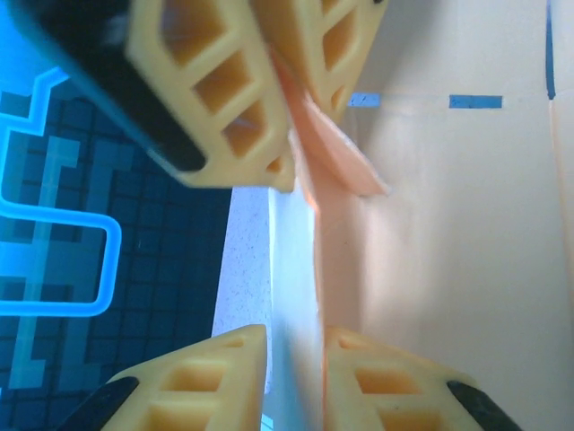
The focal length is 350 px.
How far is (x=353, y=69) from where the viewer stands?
8.2 cm

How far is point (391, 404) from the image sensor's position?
57 millimetres

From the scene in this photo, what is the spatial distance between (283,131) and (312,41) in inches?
0.73

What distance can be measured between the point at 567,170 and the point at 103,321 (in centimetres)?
50.2

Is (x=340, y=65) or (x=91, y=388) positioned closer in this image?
(x=340, y=65)

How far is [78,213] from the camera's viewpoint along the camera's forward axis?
0.442 metres

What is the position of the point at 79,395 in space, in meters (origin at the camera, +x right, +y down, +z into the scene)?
(-0.269, 0.234, 0.448)

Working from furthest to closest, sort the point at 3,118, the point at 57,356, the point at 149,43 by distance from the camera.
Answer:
the point at 57,356, the point at 3,118, the point at 149,43

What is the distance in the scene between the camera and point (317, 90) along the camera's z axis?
7.8cm

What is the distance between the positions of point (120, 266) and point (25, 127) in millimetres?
202

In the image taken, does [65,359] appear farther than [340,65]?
Yes

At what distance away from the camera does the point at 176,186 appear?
49.0 cm

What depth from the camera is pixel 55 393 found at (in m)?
0.437

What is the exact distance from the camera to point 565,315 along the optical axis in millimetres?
126

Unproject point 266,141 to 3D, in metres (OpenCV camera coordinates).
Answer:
(-0.004, -0.015, 0.073)

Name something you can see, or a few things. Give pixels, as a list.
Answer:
- paper box (448,269)

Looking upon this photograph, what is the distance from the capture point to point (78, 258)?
0.442 m

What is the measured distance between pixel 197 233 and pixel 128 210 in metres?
0.097
